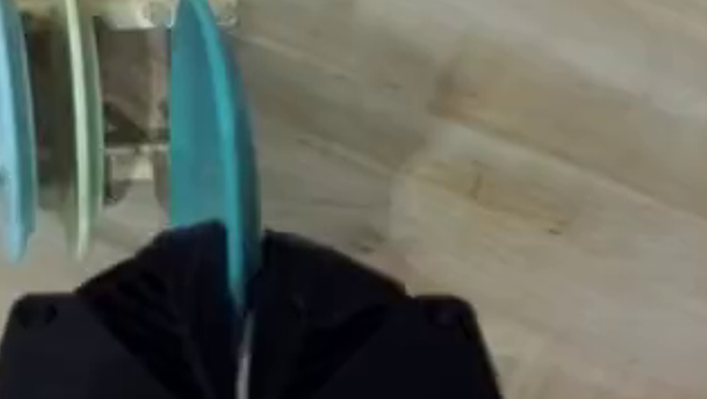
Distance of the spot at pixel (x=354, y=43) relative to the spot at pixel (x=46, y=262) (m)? approx 0.181 meters
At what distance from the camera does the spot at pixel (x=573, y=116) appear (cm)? Roughly 44.1 centimeters from the viewpoint.
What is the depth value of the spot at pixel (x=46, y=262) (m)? Maybe 0.379 meters.
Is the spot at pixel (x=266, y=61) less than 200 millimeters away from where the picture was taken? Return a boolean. False
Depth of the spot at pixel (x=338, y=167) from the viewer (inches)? It's about 16.2 inches away.
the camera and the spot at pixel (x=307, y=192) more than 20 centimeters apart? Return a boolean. True
